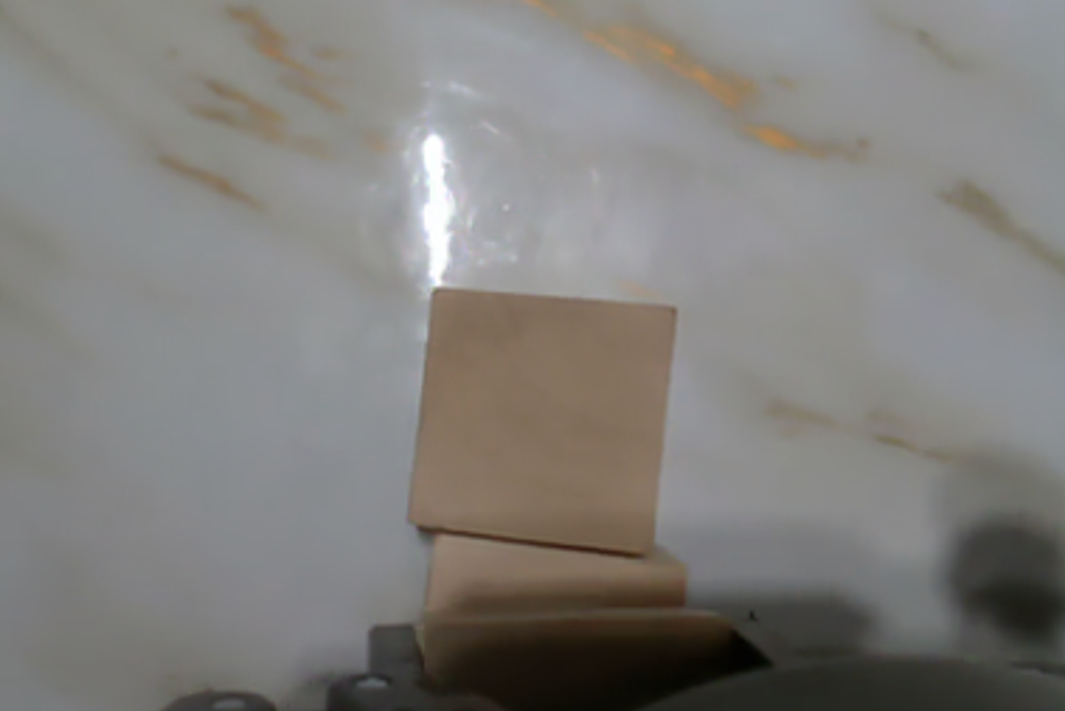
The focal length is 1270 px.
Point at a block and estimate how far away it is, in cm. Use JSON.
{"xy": [549, 366], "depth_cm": 24.9}
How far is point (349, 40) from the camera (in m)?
0.306
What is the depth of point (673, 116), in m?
0.298
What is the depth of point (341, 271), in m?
0.305
